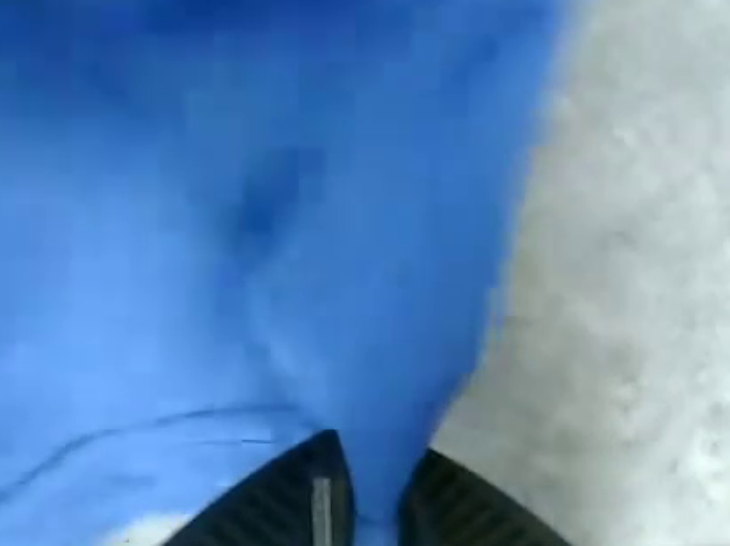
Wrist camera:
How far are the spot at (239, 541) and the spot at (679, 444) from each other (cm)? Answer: 12.0 cm
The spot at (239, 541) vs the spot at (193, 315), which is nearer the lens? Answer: the spot at (239, 541)
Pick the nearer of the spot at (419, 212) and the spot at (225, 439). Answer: the spot at (419, 212)
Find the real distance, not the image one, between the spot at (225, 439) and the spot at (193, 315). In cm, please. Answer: 2.8 cm
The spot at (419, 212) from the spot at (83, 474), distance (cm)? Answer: 8.4 cm
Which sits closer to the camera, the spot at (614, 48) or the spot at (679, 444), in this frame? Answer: the spot at (614, 48)
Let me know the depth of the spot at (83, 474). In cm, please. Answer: 15.7 cm
